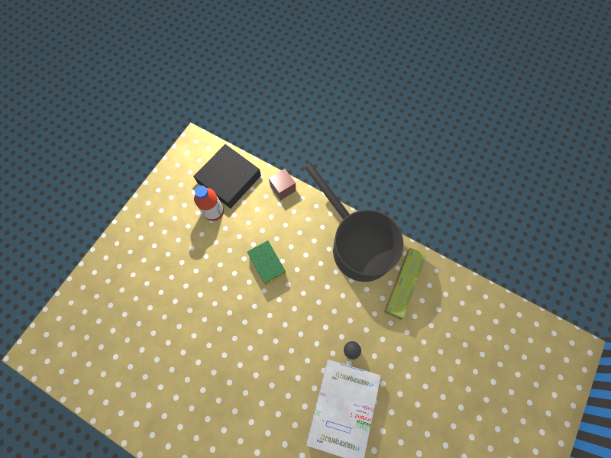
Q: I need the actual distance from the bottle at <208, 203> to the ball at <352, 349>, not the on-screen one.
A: Approximately 504 mm
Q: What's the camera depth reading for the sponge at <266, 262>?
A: Approximately 962 mm
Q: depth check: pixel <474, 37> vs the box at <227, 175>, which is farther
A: Pixel <474, 37>
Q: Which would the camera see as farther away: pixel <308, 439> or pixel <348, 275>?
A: Pixel <348, 275>
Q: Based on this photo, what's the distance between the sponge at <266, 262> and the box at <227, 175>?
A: Approximately 272 mm
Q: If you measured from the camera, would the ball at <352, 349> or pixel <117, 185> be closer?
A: The ball at <352, 349>
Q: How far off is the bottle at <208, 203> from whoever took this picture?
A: Approximately 942 mm
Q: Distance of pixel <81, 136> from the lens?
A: Approximately 1824 mm
